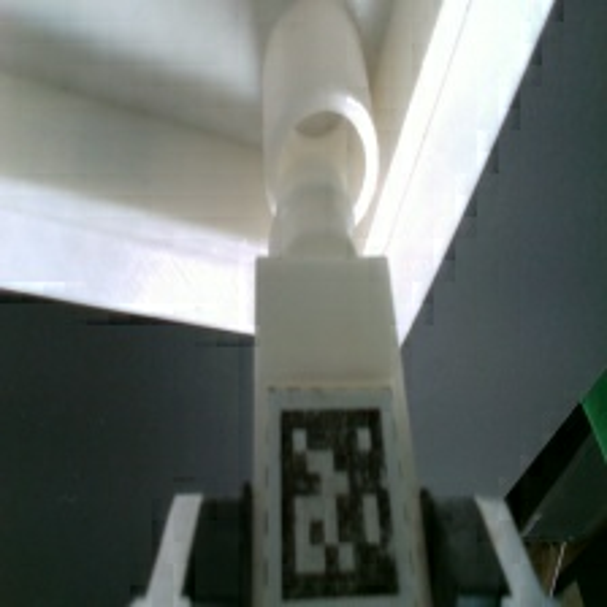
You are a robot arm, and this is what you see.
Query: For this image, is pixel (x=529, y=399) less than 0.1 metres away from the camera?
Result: nope
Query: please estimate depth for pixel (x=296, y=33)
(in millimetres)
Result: around 123 millimetres
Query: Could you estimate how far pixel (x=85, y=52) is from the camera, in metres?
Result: around 0.129 metres
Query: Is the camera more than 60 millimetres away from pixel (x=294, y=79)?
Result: yep
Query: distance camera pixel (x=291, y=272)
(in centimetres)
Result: around 8.4 centimetres
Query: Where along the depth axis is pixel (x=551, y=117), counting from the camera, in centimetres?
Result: around 16.0 centimetres
